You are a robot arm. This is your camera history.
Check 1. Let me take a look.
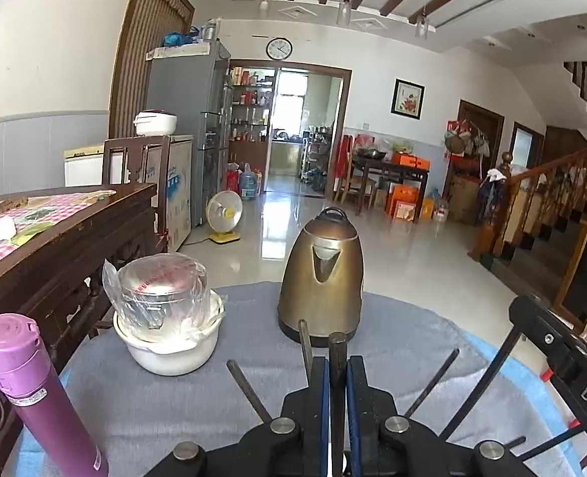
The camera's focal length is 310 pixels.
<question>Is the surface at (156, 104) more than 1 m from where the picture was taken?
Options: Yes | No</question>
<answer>Yes</answer>
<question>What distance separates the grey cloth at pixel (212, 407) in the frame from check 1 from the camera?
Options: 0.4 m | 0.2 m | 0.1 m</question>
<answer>0.4 m</answer>
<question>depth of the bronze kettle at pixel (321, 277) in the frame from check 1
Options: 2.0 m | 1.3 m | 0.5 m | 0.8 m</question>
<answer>0.5 m</answer>
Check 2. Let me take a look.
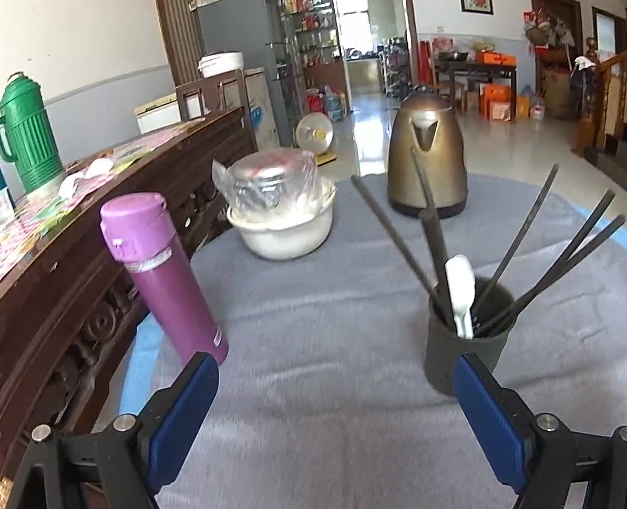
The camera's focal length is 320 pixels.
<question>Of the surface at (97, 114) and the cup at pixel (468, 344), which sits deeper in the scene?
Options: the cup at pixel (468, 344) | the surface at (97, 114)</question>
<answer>the surface at (97, 114)</answer>
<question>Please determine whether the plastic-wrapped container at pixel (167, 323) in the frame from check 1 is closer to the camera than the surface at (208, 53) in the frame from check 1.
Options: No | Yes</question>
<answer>Yes</answer>
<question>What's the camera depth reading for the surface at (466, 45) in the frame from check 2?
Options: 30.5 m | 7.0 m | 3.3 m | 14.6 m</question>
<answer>3.3 m</answer>
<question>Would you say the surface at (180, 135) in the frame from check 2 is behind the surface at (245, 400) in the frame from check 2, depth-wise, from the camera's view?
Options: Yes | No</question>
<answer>Yes</answer>
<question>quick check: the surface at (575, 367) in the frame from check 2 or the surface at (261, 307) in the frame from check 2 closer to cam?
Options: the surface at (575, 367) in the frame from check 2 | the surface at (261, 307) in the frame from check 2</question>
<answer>the surface at (575, 367) in the frame from check 2</answer>
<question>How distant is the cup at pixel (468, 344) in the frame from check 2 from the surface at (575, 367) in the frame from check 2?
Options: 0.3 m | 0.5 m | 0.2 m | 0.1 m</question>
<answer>0.2 m</answer>
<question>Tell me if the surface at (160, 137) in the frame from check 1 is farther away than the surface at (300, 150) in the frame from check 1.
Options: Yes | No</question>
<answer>No</answer>
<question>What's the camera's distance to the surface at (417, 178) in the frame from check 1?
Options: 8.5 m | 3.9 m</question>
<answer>3.9 m</answer>
